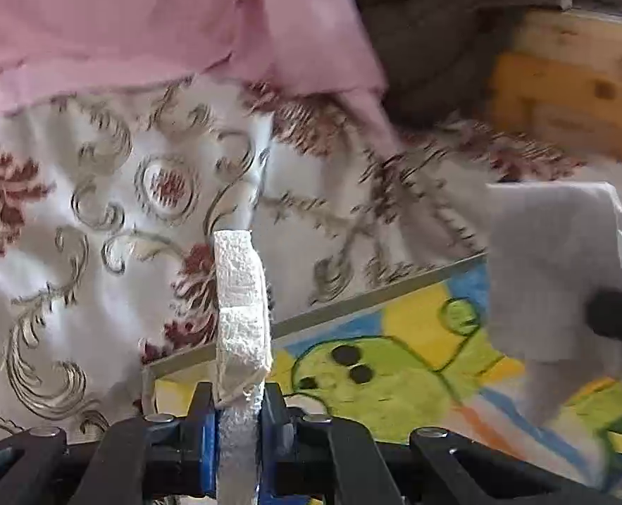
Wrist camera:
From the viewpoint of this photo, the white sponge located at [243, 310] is 5 in away.
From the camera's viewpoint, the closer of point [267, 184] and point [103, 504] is point [103, 504].
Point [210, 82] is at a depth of 23 in.
